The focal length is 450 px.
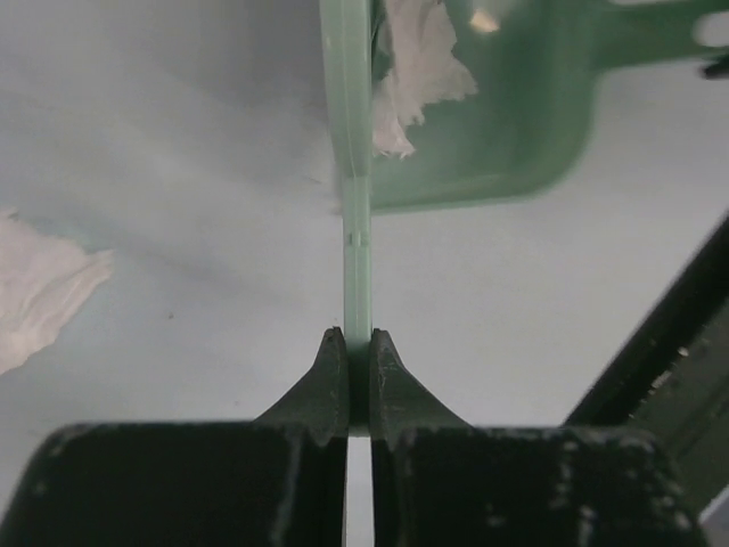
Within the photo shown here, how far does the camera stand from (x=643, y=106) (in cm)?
25.0

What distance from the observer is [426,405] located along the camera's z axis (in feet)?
0.284

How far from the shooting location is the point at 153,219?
0.801 ft

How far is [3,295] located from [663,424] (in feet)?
1.456

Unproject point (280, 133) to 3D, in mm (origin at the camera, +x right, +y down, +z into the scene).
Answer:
(-47, -76, 236)

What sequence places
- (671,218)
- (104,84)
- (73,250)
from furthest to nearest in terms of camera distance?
(671,218)
(73,250)
(104,84)

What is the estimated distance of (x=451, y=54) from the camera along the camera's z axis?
0.226 meters

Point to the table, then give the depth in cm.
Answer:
(171, 171), 23.7 cm

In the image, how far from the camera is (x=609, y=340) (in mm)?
302

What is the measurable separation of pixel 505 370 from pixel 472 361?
2.5 centimetres

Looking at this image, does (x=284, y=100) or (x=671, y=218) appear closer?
(x=284, y=100)

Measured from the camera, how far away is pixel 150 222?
245mm

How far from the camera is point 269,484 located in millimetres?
32

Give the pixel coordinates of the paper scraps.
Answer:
(416, 80)

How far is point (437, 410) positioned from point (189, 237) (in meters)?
0.207

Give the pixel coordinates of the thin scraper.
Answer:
(357,228)

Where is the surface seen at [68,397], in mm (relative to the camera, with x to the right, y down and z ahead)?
(-188, 75, 276)

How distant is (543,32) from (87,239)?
0.875ft

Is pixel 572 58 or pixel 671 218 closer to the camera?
pixel 572 58

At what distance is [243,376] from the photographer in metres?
0.283
